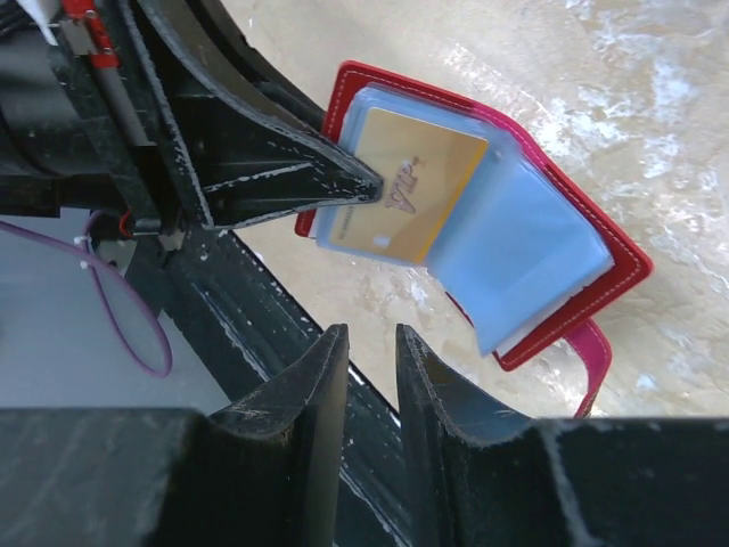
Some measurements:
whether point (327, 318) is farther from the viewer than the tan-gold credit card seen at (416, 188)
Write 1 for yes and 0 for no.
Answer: 1
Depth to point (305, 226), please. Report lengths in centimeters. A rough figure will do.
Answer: 24 cm
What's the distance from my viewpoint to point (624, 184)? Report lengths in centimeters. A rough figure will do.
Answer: 22 cm
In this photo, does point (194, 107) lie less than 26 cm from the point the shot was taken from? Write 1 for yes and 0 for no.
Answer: 1
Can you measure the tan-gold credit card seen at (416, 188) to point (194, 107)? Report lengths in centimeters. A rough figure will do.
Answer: 10 cm
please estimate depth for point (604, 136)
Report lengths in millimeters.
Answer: 228 mm
